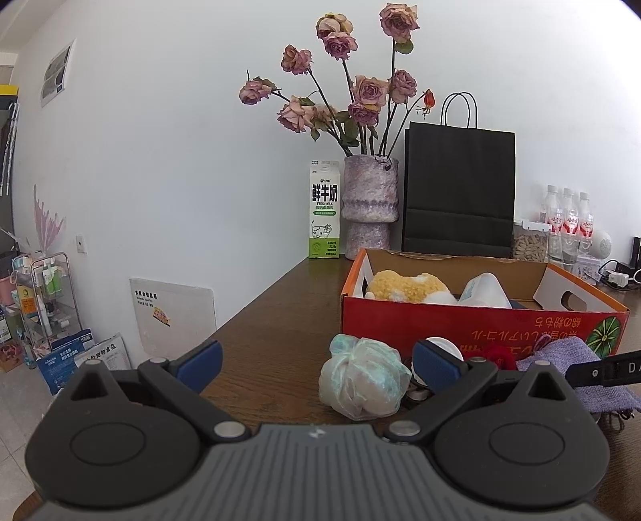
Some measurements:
Input: I need to know which of the surface at x=113, y=293 and the black paper bag near x=459, y=188 is farther from the camera.
Output: The surface at x=113, y=293 is further away.
Input: What's the camera's distance to the milk carton near x=325, y=209 (cm)?
Output: I'd say 69.2 centimeters.
Input: Does the bundled pale plastic bag near x=363, y=379 lie farther from the camera than the surface at x=126, y=136? Return a boolean.
Output: false
Input: Need the closer of the surface at x=231, y=63 and the surface at x=231, y=343 to the camera.
Output: The nearer one is the surface at x=231, y=343.
Input: Which is nearer to us in this shot, the surface at x=266, y=130 or the surface at x=171, y=419?
Output: The surface at x=171, y=419, by the look of it.
Input: What is the distance between the camera and the surface at x=195, y=70 (cm)?
Output: Its depth is about 77.3 centimeters.
Input: distance the black paper bag near x=459, y=188 and the milk carton near x=325, y=209
[cm]
Output: About 31.4 centimeters apart.
Input: how far is it the surface at x=266, y=130 to the bundled pale plastic bag near x=363, y=379
[cm]
Output: Roughly 76.8 centimeters in a straight line.
